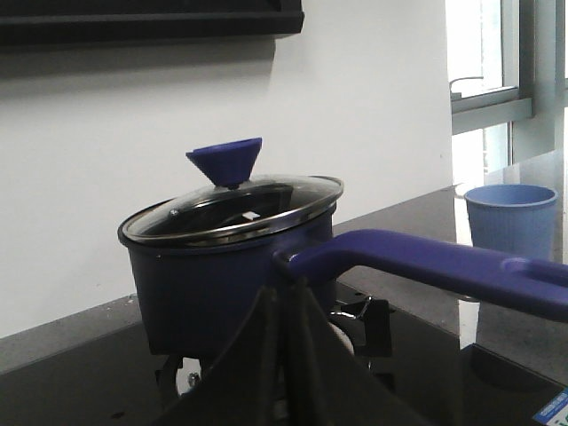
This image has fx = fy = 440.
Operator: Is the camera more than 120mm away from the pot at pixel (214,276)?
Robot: yes
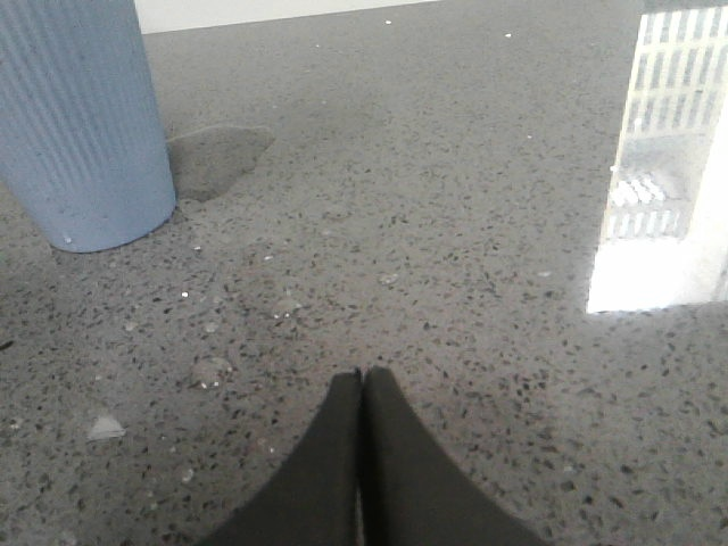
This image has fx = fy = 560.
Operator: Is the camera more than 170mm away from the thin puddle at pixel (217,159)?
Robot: yes
